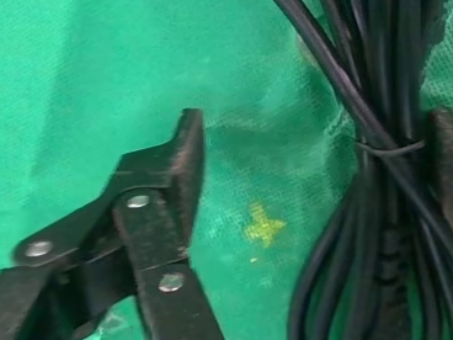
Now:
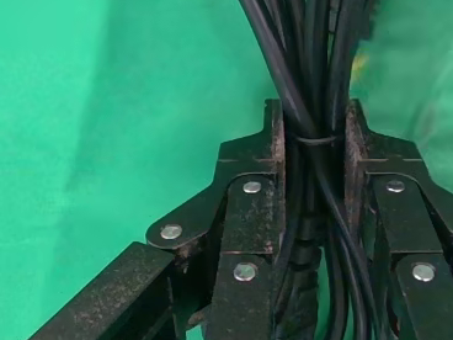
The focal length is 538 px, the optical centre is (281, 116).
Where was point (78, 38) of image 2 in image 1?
[48, 14]
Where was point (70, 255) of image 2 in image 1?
hidden
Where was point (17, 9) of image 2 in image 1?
out of view
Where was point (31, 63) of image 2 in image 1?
out of view
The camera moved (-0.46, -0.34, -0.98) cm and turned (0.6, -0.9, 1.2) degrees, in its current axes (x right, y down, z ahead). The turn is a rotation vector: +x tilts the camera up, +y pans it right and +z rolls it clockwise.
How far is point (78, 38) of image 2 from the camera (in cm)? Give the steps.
Same point in image 1: (48, 14)
Lens distortion: small
Without the rotation = (48, 14) rotated by (-0.6, 0.9, -1.2) degrees = (56, 25)
Disparity in x = 56 - 78 = -22 px
Pixels from centre = 56 - 281 = -225 px
Depth = (focal length * move right - pixels from centre * move ahead) / disparity = (538 * (-0.46) - (-225) * (-0.98)) / (-22) = (-247.48 - 220.5) / (-22) = -467.98 / (-22) = 21.3 cm
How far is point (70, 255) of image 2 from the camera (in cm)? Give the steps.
Same point in image 1: hidden, so can't triangulate
Depth by eye: about 22.1 cm
